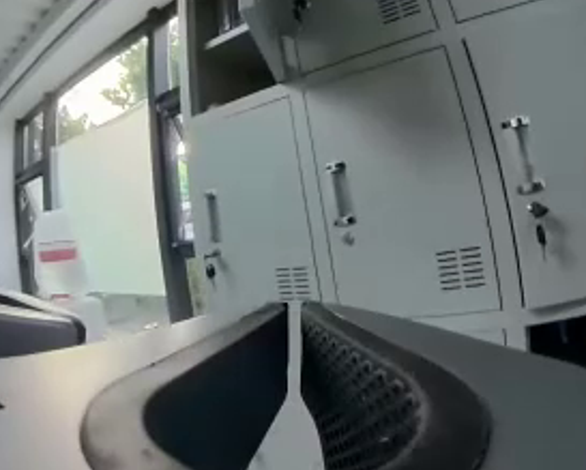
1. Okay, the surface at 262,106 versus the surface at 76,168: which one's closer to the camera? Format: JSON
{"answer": "surface at 262,106"}
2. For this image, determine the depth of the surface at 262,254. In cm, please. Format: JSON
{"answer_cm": 64.2}
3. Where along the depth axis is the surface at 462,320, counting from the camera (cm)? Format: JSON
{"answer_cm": 48.4}
